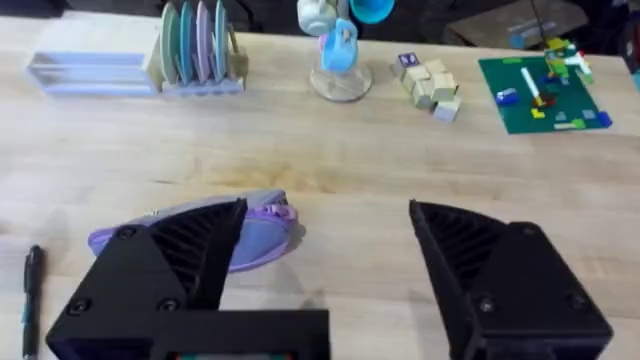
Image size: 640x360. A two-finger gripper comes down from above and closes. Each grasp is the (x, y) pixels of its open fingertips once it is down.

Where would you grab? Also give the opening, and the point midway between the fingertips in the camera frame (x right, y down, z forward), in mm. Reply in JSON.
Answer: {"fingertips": [[499, 88], [516, 112]], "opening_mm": 52, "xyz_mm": [294, -120, 587]}

